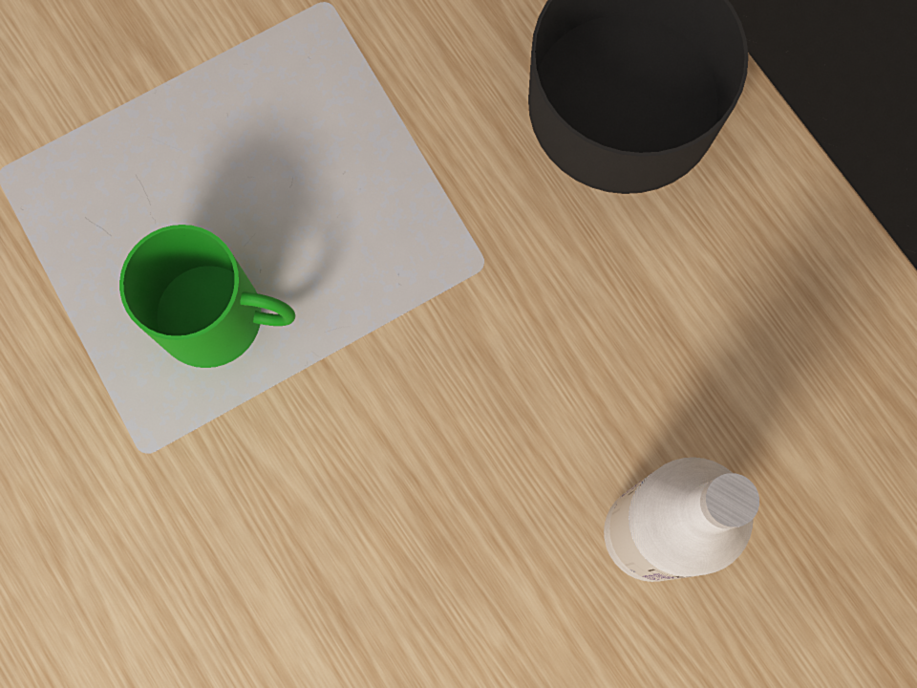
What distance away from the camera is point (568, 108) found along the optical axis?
1.056 meters

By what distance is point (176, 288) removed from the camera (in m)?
1.023

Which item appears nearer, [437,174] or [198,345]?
[198,345]

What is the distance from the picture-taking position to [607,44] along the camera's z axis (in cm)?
106.8

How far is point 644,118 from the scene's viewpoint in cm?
105.4

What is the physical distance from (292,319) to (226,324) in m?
0.058

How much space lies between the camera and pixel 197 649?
3.170ft

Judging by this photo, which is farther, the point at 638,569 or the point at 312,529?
the point at 312,529

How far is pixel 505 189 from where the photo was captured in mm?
1045

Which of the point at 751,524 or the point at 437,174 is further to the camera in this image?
the point at 437,174

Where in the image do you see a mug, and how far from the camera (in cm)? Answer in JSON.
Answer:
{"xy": [193, 295], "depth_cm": 102.1}

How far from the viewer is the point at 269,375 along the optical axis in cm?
101.1

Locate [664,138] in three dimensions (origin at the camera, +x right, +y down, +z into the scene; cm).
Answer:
(17.5, -17.5, 105.0)

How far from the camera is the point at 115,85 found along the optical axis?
1066mm

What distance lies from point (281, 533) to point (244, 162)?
1.031 feet

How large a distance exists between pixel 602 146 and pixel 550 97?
125 mm

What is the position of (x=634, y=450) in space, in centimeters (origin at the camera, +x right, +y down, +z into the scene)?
(14.2, 8.6, 99.8)

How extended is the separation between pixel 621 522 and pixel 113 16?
620 mm
